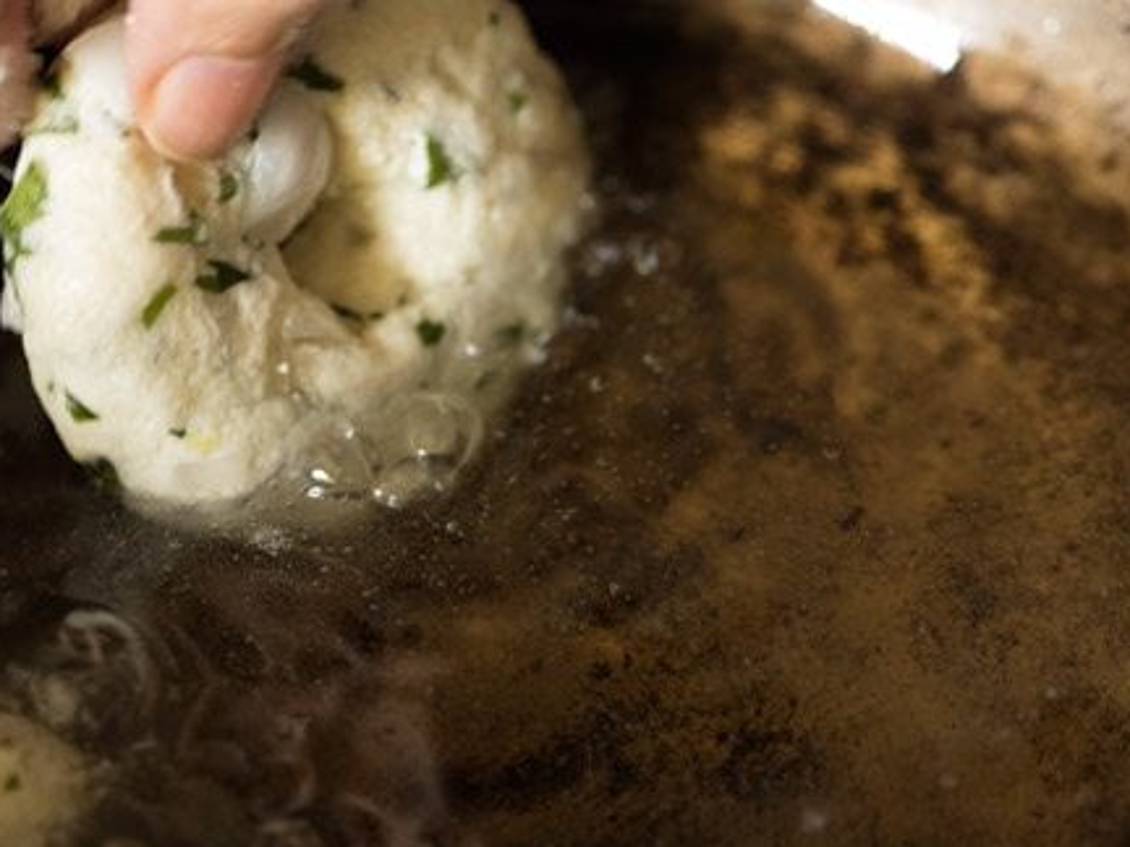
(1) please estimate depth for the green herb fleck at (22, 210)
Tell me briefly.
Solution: Along the camera's viewing axis, the green herb fleck at (22, 210) is 0.319 metres out.
